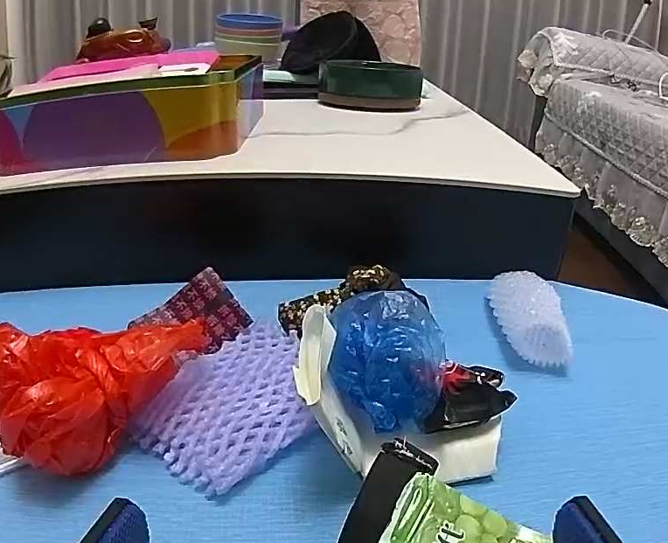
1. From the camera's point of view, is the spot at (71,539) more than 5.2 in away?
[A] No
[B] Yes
B
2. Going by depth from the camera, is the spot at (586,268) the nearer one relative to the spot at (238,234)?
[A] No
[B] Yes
A
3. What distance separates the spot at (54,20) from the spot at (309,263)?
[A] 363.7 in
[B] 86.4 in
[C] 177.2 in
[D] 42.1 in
B
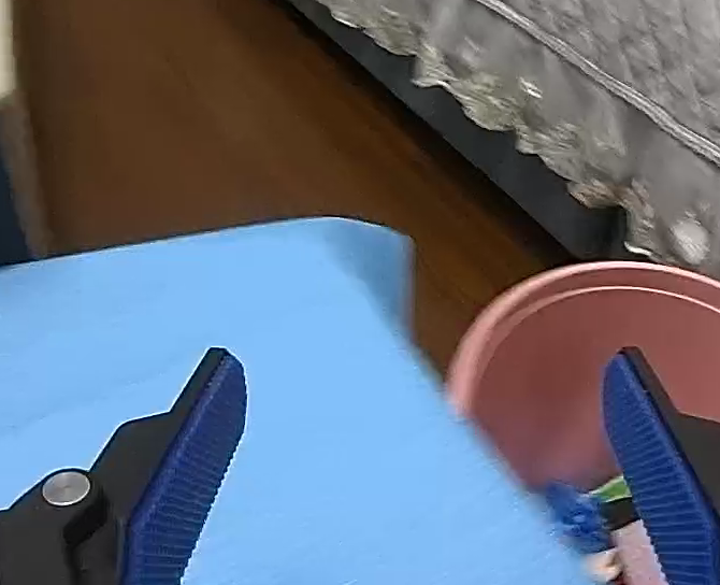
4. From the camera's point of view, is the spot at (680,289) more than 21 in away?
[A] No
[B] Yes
A
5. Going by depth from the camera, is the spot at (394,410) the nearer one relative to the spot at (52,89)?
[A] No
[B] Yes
B
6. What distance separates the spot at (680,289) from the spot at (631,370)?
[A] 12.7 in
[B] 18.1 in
A
